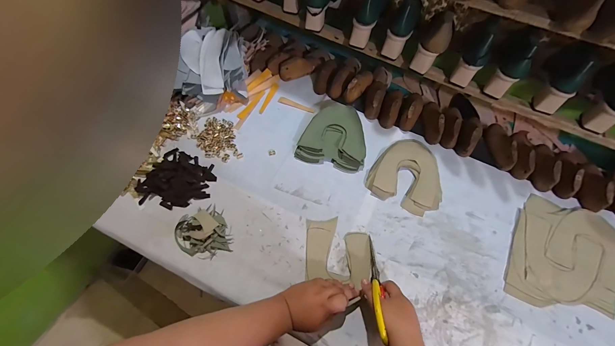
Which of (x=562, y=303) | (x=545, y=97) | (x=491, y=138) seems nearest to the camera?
(x=562, y=303)

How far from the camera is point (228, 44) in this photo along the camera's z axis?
2.374ft

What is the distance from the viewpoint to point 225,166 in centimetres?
67.9

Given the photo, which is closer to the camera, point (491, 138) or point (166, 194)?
point (166, 194)

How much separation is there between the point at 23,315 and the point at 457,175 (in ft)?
5.71

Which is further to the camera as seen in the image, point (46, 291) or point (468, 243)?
point (46, 291)

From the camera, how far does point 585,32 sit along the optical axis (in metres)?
0.49

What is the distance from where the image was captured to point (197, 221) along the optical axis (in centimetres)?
57.5

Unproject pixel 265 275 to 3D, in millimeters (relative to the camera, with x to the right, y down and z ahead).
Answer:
(-89, 215, 560)

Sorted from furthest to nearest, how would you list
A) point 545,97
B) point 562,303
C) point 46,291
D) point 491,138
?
point 46,291 → point 491,138 → point 545,97 → point 562,303

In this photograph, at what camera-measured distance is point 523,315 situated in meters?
0.54

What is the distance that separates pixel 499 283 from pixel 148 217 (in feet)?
2.57

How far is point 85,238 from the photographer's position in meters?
1.16

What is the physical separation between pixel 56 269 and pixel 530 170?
1.73 meters

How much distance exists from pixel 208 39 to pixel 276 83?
214 mm

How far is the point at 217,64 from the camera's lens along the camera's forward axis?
71.2 centimetres

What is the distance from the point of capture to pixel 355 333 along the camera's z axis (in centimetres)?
51.6

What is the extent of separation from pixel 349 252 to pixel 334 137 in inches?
11.44

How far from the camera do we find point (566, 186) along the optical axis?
0.63 m

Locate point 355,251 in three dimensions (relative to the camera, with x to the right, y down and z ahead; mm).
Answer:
(104, 170, 579)

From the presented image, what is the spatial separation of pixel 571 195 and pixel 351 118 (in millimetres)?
558

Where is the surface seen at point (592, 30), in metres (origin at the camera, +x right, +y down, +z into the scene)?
(0.518, -0.259, 0.485)

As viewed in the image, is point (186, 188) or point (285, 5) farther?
point (285, 5)
